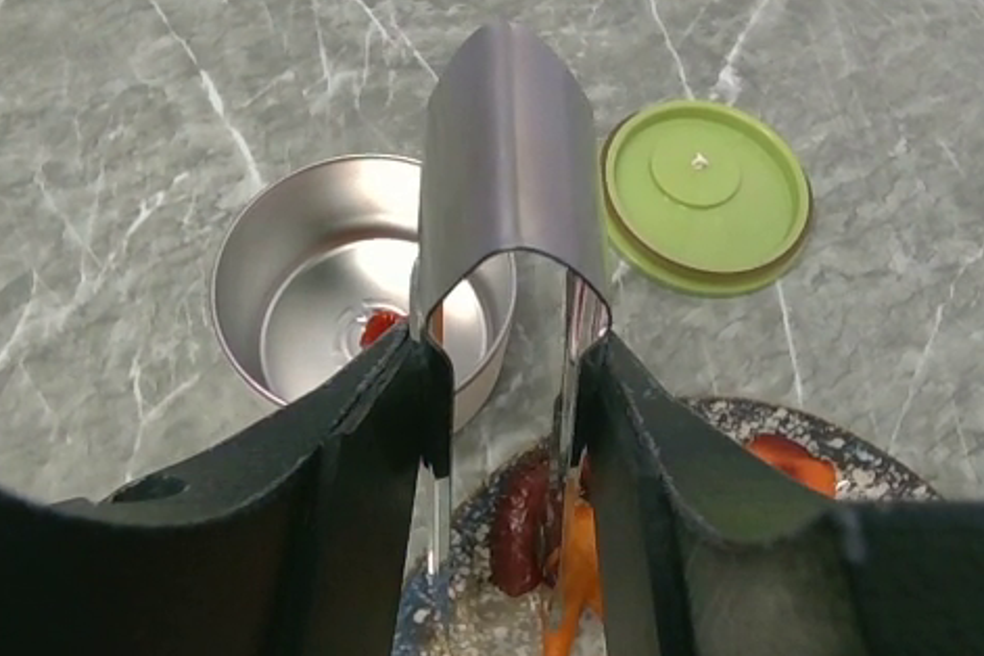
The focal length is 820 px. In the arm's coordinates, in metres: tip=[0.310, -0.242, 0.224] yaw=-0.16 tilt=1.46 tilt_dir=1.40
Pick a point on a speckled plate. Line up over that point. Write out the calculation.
Speckled plate: at (496, 627)
Where the gripper would land: (458, 563)
Gap right in the image ≈ 0.017 m
Gap up in the image ≈ -0.022 m
Image right, in the arm's axes = (cos(yaw), sin(yaw)) = (cos(-0.16), sin(-0.16)) = (0.987, -0.159)
Image up, in the arm's axes = (-sin(yaw), cos(yaw)) = (0.159, 0.987)
Move = gap right * image right + gap up * image up = 0.017 * (0.987, -0.159) + (-0.022) * (0.159, 0.987) = (0.013, -0.024) m
New position = tip + move = (0.310, -0.242) + (0.013, -0.024) = (0.323, -0.266) m
Distance to move = sqrt(0.013^2 + (-0.024)^2) = 0.027 m
Lined up before the move (within 0.02 m)? 0.027 >= 0.02, so no
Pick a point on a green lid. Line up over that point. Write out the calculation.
Green lid: at (705, 186)
Where the gripper would land: (458, 563)
Gap right in the image ≈ 0.113 m
Gap up in the image ≈ 0.185 m
Image right, in the arm's axes = (cos(yaw), sin(yaw)) = (cos(-0.16), sin(-0.16)) = (0.987, -0.159)
Image up, in the arm's axes = (-sin(yaw), cos(yaw)) = (0.159, 0.987)
Move = gap right * image right + gap up * image up = 0.113 * (0.987, -0.159) + 0.185 * (0.159, 0.987) = (0.141, 0.165) m
New position = tip + move = (0.310, -0.242) + (0.141, 0.165) = (0.451, -0.077) m
Distance to move = sqrt(0.141^2 + 0.165^2) = 0.217 m
Lined up before the move (within 0.02 m)? 0.217 >= 0.02, so no
